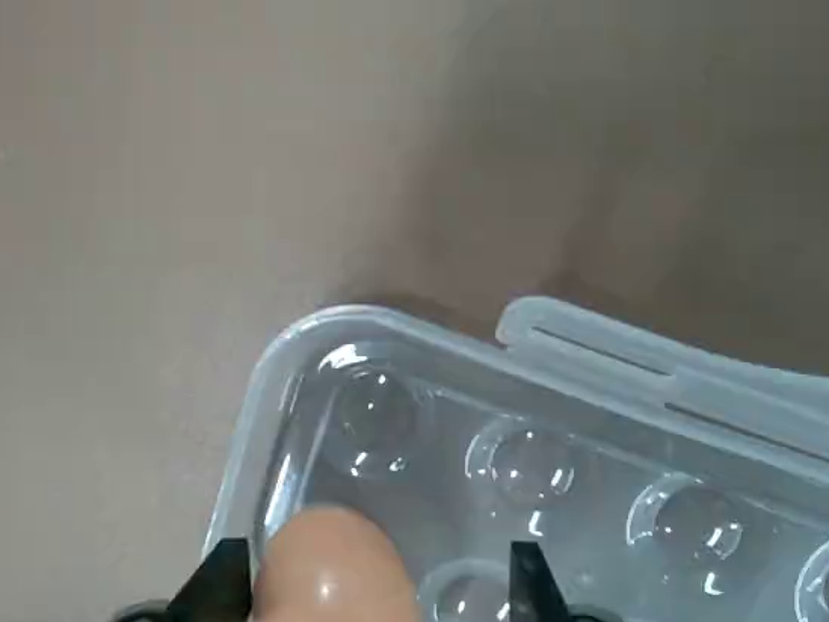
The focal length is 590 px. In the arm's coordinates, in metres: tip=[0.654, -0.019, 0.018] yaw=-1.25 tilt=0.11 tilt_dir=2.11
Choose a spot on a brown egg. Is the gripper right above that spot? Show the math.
Brown egg: at (335, 603)
Going straight down, the gripper lands at: (382, 560)
Gap right in the picture ≈ -0.005 m
Gap up in the picture ≈ 0.004 m
Picture right, in the arm's axes = (cos(yaw), sin(yaw)) = (cos(-1.25), sin(-1.25)) = (0.315, -0.949)
Picture up, in the arm's axes = (-sin(yaw), cos(yaw)) = (0.949, 0.315)
Move = gap right × picture right + gap up × picture up = -0.005 × (0.315, -0.949) + 0.004 × (0.949, 0.315) = (0.002, 0.006) m
New position = tip + move = (0.654, -0.019) + (0.002, 0.006) = (0.656, -0.013) m
Distance to move = √(0.002² + 0.006²) = 0.006 m
Lined up (within 0.02 m)? 0.006 < 0.02, so yes
